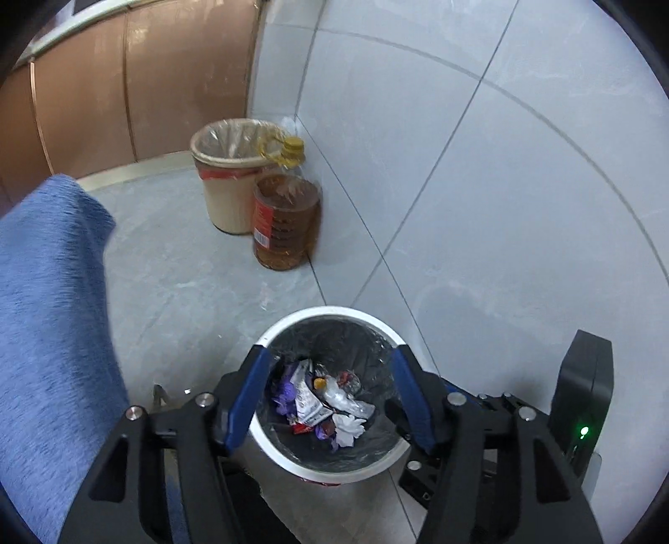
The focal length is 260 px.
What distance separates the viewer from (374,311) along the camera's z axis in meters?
0.459

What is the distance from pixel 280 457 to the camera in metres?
0.241

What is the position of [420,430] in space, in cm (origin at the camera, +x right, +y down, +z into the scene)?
(2.7, 4.6, 6.7)

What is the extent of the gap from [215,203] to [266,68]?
423 mm

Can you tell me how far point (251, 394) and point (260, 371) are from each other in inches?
0.59

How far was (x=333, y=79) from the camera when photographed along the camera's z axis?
43.7cm

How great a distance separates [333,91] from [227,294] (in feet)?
1.815

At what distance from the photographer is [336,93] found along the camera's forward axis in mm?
437

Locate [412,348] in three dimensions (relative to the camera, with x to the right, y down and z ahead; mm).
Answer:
(124, 101, 370)

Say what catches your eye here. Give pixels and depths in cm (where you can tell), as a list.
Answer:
- white-rimmed trash bin (330,312): 36.7 cm
- beige bin (226,184): 55.7 cm
- blue fluffy cloth (50,314)
- large oil bottle (287,222): 56.5 cm

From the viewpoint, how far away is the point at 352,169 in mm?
446

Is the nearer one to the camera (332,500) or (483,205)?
(483,205)

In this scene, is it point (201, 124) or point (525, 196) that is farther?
point (201, 124)

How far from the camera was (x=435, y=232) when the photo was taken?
29.1 cm

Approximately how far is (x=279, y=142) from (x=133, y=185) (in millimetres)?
740

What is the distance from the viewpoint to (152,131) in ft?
2.128

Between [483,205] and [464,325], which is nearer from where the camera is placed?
[483,205]

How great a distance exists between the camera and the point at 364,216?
437 millimetres
